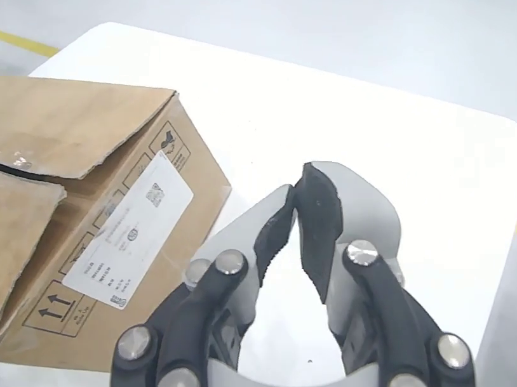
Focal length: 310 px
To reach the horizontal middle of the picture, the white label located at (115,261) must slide right.
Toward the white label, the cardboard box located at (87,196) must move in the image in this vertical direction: down.
